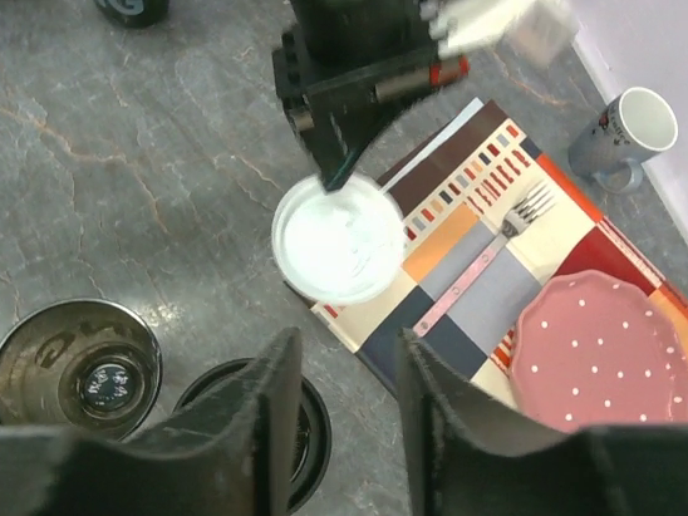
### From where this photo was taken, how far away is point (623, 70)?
Roughly 0.584 m from the viewpoint.

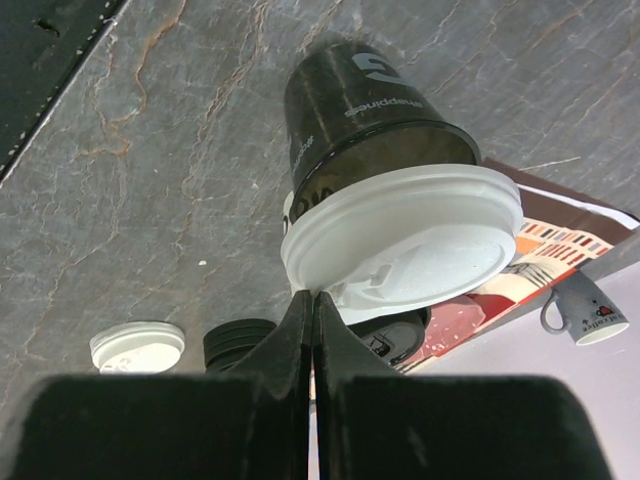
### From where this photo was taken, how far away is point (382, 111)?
Roughly 0.156 m from the viewpoint.

